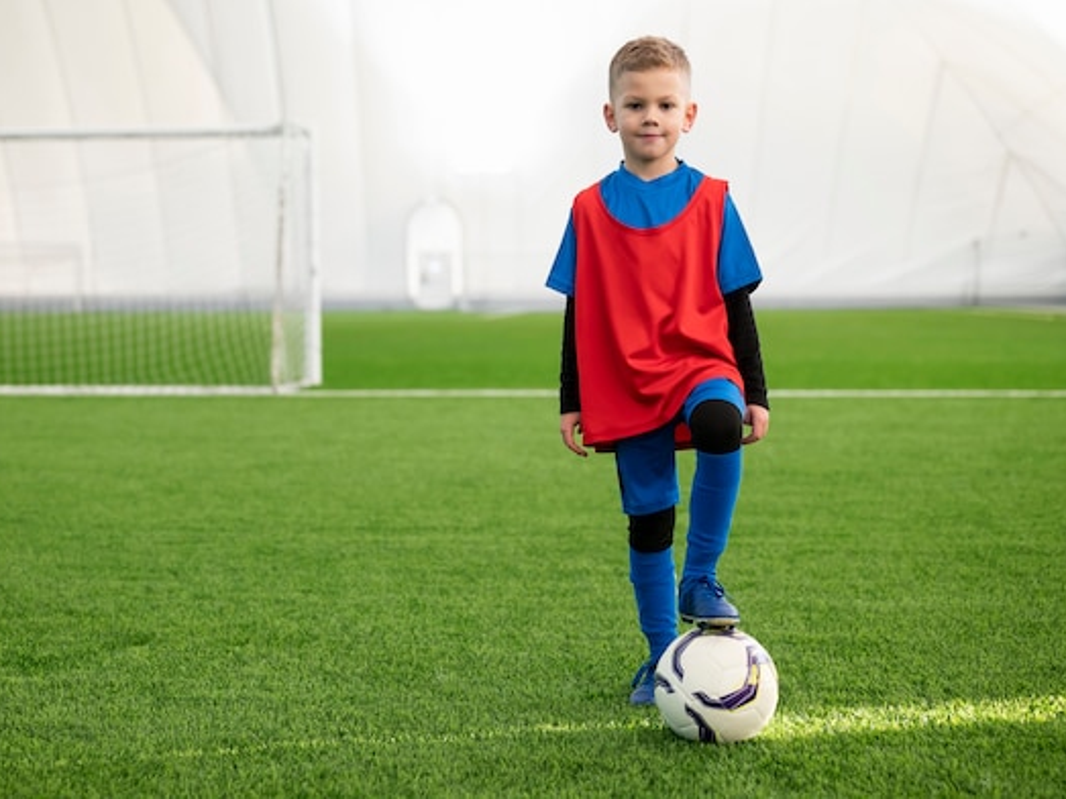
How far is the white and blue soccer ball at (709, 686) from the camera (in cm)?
243.8
